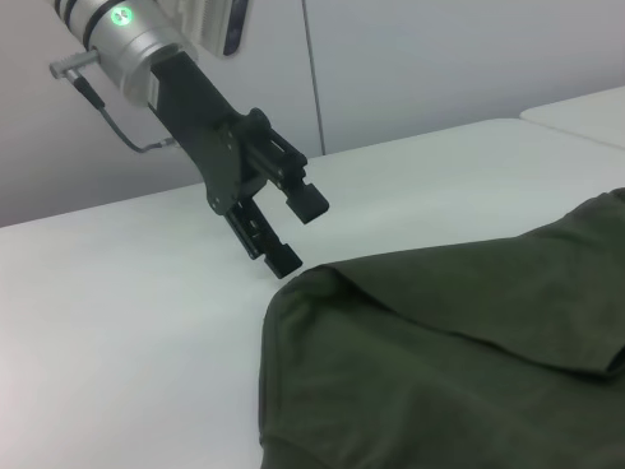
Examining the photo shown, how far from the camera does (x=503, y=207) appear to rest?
0.621 meters

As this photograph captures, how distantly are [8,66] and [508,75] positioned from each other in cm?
55.5

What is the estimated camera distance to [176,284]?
0.570 metres

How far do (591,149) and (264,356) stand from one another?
1.419 feet

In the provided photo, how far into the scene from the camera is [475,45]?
90.0 cm

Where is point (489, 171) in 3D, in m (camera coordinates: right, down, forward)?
(0.163, -0.058, 0.710)

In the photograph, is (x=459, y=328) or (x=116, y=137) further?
(x=116, y=137)

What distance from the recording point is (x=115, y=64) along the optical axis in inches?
19.85

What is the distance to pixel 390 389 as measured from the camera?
0.391 meters

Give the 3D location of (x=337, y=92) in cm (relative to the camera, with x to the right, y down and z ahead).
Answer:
(2.8, -16.2, 87.9)

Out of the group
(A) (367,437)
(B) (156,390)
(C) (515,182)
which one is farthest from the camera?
(C) (515,182)

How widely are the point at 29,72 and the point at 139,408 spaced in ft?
1.572

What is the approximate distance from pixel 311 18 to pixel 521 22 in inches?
9.89

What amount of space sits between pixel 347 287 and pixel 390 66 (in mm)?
450

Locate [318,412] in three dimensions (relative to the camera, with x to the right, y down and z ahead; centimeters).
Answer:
(0.3, 9.0, 39.0)

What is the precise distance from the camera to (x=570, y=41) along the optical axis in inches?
36.50

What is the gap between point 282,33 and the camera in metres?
0.844

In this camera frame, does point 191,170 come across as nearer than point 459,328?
No

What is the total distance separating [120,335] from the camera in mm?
506

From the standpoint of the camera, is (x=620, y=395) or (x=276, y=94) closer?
(x=620, y=395)

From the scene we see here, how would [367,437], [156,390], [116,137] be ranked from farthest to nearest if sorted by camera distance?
[116,137], [156,390], [367,437]

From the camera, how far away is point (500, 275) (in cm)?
48.7

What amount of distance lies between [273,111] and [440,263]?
1.380 ft
